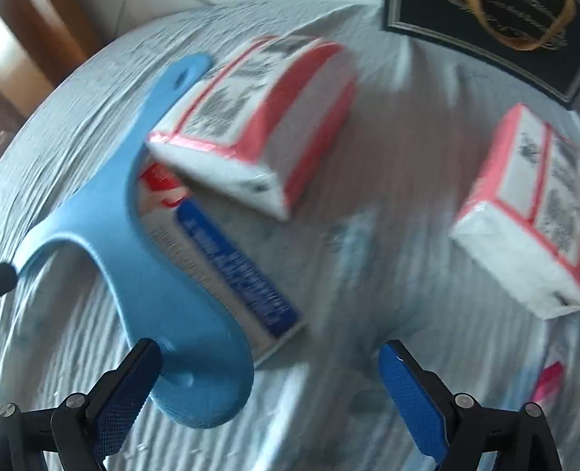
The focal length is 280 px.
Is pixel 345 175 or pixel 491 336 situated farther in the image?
pixel 345 175

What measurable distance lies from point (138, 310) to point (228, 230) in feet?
0.223

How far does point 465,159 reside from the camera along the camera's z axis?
0.163 m

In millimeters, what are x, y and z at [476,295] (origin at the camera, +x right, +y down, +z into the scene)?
(104, 30, 127)

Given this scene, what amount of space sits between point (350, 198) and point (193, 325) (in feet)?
0.352

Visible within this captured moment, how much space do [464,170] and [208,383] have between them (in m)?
0.193

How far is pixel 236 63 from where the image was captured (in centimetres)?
13.3

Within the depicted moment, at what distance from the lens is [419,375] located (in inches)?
3.11

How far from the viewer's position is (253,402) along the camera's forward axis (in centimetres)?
11.6

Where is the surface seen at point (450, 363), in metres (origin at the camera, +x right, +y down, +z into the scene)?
(0.083, 0.062, 0.114)

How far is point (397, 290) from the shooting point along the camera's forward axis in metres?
0.133

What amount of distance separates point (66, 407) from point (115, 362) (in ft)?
0.293

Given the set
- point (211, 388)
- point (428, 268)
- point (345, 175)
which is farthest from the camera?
point (345, 175)

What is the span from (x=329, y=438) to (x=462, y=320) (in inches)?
3.56

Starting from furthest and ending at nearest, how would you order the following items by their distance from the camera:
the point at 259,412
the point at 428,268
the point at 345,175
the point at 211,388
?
the point at 345,175 > the point at 428,268 > the point at 259,412 > the point at 211,388

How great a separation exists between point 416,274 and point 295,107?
4.04 inches

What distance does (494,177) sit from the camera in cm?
11.2

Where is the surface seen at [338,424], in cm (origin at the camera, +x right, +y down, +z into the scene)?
(2.5, 8.8, 10.8)

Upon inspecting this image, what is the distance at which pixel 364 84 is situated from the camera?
0.658 ft

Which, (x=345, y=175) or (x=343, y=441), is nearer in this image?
(x=343, y=441)

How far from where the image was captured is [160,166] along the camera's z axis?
0.485 feet

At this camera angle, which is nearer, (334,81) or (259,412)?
(259,412)

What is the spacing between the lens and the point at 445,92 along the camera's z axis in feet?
0.638
